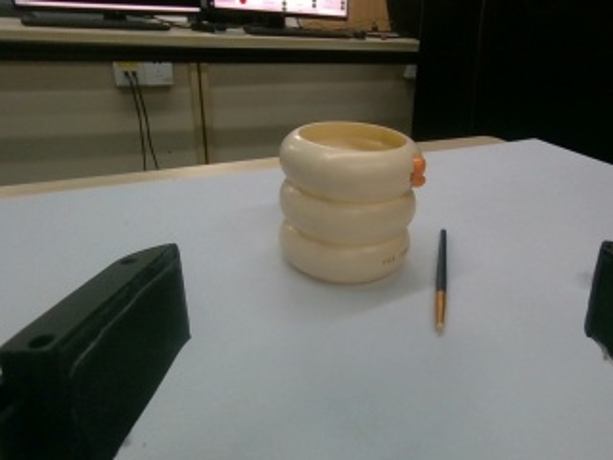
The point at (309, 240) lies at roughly 0.29 meters from the camera.
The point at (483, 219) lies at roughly 0.41 meters from the camera.
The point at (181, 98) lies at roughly 1.48 meters from the camera.
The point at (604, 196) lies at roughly 0.47 meters from the camera.
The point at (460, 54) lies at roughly 1.43 meters from the camera.
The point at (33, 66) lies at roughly 1.26 meters from the camera.
